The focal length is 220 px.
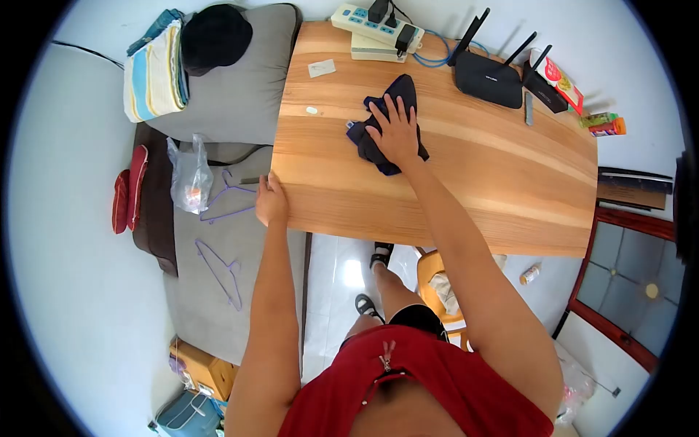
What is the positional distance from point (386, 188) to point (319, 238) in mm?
860

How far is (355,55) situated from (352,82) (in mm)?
74

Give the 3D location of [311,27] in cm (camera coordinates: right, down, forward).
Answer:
(-11.0, -51.1, 48.0)

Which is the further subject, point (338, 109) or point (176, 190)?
point (176, 190)

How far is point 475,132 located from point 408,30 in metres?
0.303

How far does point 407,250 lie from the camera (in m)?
1.250

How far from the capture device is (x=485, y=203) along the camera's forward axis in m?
0.500

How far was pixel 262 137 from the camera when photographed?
720 millimetres

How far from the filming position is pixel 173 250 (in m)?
0.960

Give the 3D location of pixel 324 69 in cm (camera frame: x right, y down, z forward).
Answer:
(-6.6, -35.3, 49.5)

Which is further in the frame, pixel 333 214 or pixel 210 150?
pixel 210 150

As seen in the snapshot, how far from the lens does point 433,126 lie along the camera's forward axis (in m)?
0.494

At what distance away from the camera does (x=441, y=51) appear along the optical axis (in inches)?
18.65

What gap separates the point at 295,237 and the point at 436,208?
0.617 metres

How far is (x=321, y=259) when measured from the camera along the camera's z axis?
1.303m

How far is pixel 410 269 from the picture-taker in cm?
128.7

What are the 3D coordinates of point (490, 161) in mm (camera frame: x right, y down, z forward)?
(366, -117, 491)

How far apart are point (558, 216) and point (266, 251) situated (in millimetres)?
802

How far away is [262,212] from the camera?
1.703 feet

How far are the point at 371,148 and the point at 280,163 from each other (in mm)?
223
